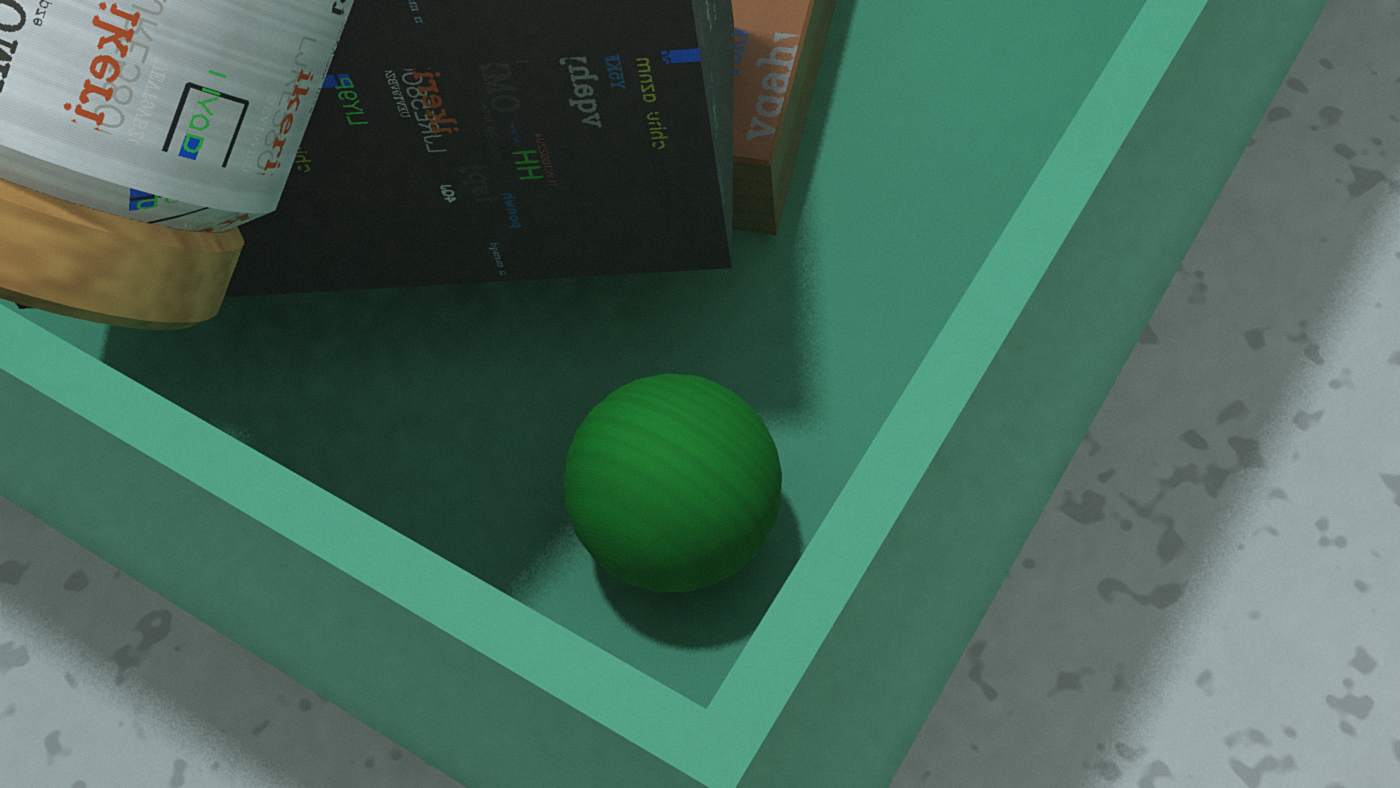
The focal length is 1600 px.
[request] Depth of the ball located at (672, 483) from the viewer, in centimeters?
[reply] Approximately 27.3 centimetres
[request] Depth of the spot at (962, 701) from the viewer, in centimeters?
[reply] Approximately 29.1 centimetres
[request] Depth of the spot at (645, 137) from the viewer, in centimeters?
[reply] Approximately 26.9 centimetres
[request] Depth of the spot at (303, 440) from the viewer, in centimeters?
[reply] Approximately 32.6 centimetres
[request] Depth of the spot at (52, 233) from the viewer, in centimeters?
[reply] Approximately 20.7 centimetres
